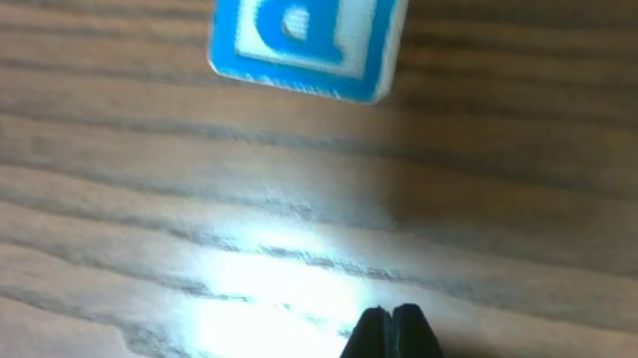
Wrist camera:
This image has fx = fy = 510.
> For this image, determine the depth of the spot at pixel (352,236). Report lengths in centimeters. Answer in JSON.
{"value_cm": 12.2}
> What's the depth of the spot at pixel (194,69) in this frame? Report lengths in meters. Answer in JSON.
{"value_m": 0.121}
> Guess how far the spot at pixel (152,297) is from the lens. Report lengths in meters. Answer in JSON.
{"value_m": 0.136}
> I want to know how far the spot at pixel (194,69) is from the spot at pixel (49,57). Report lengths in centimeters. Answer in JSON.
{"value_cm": 3.6}
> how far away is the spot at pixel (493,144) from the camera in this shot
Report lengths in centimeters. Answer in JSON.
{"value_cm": 11.1}
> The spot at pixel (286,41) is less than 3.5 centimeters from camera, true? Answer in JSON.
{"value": false}
